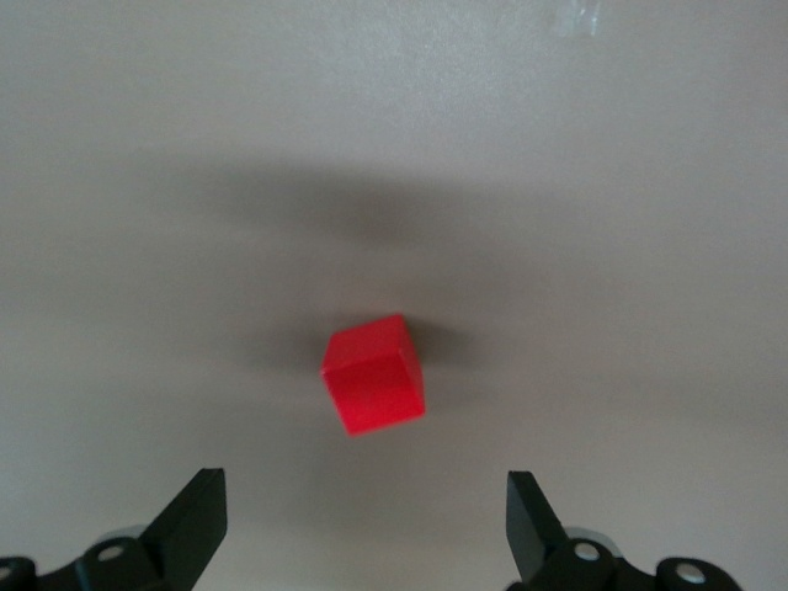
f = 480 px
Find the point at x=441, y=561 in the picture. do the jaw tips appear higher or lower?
higher
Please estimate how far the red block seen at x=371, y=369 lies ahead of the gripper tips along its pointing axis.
10.7 cm
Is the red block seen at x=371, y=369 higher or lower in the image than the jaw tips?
higher
